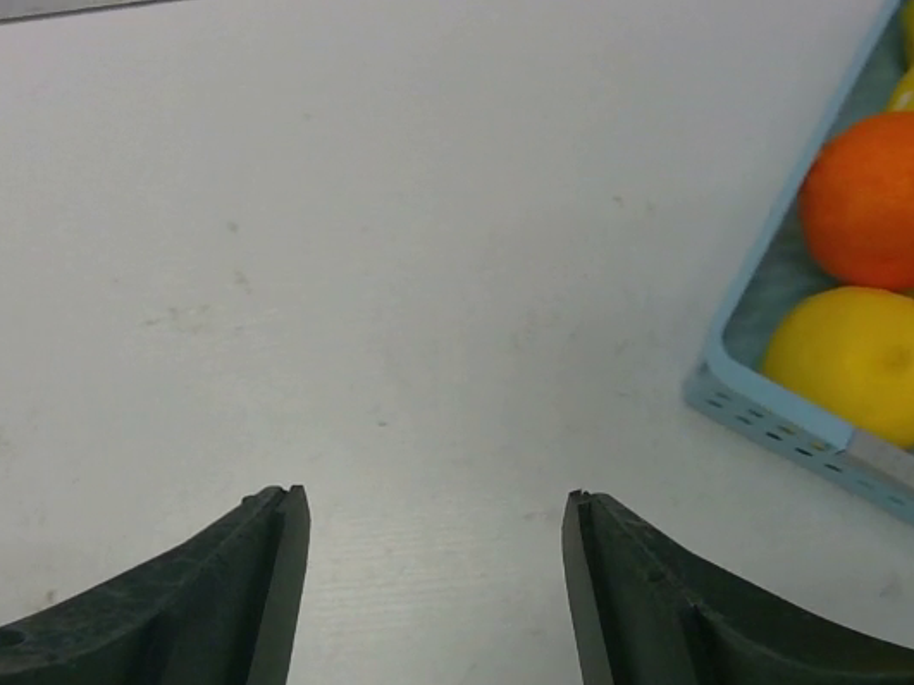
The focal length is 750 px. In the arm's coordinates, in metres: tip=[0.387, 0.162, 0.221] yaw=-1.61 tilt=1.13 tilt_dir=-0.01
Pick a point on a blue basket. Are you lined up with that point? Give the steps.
Blue basket: at (911, 481)
Where the gripper would land if it went straight down: (474, 563)
Offset right in the image ~ 0.164 m
Offset up in the image ~ 0.023 m
Image right, in the arm's axes = (cos(yaw), sin(yaw)) = (cos(-1.61), sin(-1.61)) = (-0.039, -0.999)
Image up, in the arm's axes = (-sin(yaw), cos(yaw)) = (0.999, -0.039)
Move = offset right * image right + offset up * image up = 0.164 * (-0.039, -0.999) + 0.023 * (0.999, -0.039) = (0.017, -0.165) m
Target = tip + move = (0.387, 0.162) + (0.017, -0.165) = (0.404, -0.003) m
Length of the move = sqrt(0.017**2 + (-0.165)**2) = 0.166 m
Lined up (within 0.02 m)? 0.166 >= 0.02, so no
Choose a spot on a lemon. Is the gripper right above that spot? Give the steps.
Lemon: at (861, 350)
Where the gripper would land if it went straight down: (474, 563)
Offset right in the image ~ 0.156 m
Offset up in the image ~ 0.076 m
Image right, in the arm's axes = (cos(yaw), sin(yaw)) = (cos(-1.61), sin(-1.61)) = (-0.039, -0.999)
Image up, in the arm's axes = (-sin(yaw), cos(yaw)) = (0.999, -0.039)
Move = offset right * image right + offset up * image up = 0.156 * (-0.039, -0.999) + 0.076 * (0.999, -0.039) = (0.070, -0.159) m
Target = tip + move = (0.387, 0.162) + (0.070, -0.159) = (0.457, 0.003) m
Length of the move = sqrt(0.070**2 + (-0.159)**2) = 0.174 m
Lined up (within 0.02 m)? 0.174 >= 0.02, so no
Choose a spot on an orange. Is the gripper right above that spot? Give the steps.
Orange: at (901, 197)
Where the gripper would land if it went straight down: (474, 563)
Offset right in the image ~ 0.172 m
Offset up in the image ~ 0.133 m
Image right, in the arm's axes = (cos(yaw), sin(yaw)) = (cos(-1.61), sin(-1.61)) = (-0.039, -0.999)
Image up, in the arm's axes = (-sin(yaw), cos(yaw)) = (0.999, -0.039)
Move = offset right * image right + offset up * image up = 0.172 * (-0.039, -0.999) + 0.133 * (0.999, -0.039) = (0.126, -0.177) m
Target = tip + move = (0.387, 0.162) + (0.126, -0.177) = (0.513, -0.015) m
Length of the move = sqrt(0.126**2 + (-0.177)**2) = 0.217 m
Lined up (within 0.02 m)? 0.217 >= 0.02, so no
